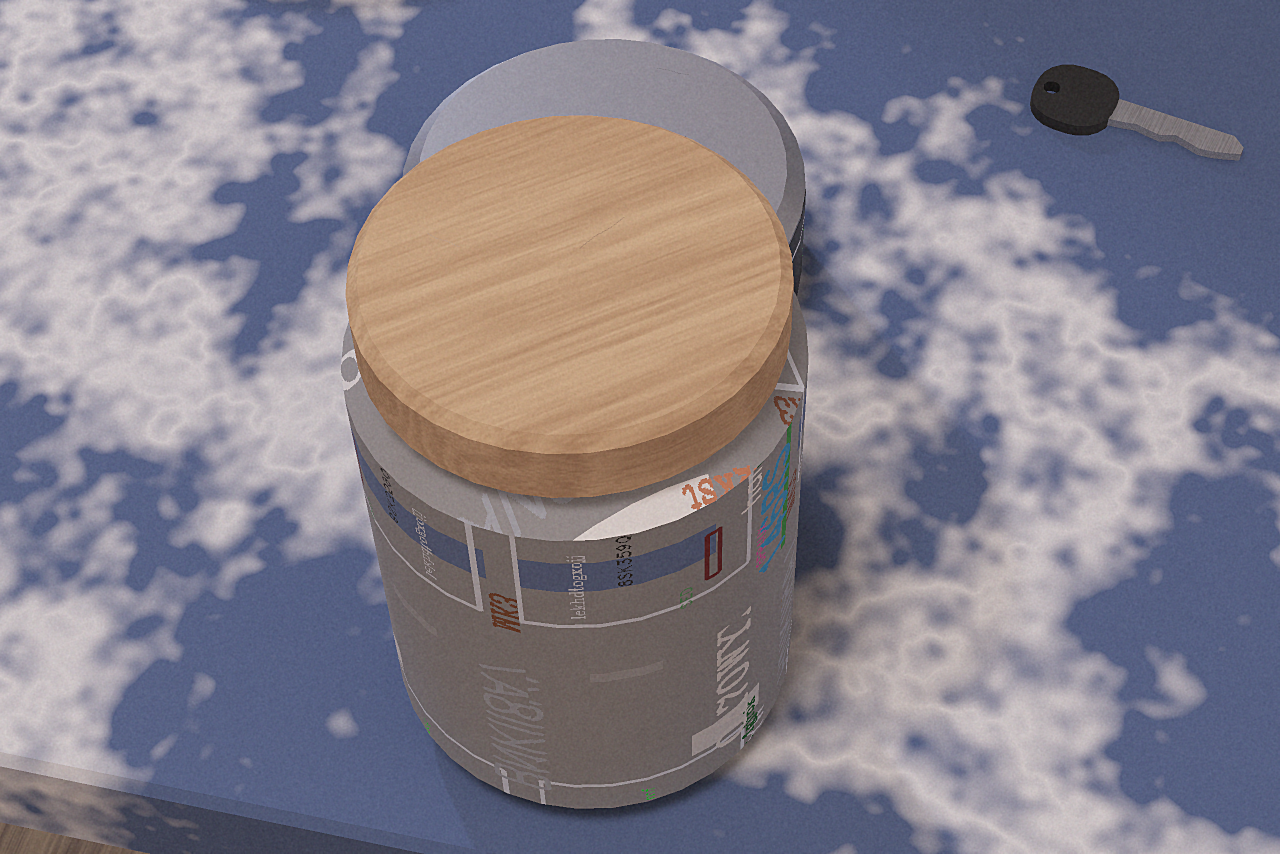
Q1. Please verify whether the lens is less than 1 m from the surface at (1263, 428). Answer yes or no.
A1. Yes

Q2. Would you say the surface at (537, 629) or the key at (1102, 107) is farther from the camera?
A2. I think the key at (1102, 107).

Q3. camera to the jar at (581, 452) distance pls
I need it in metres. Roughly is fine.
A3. Depth: 0.32 m.

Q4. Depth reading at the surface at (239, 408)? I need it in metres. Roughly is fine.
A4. Somewhere near 0.47 m.

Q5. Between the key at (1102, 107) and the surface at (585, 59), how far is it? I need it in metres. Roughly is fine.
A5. About 0.12 m.

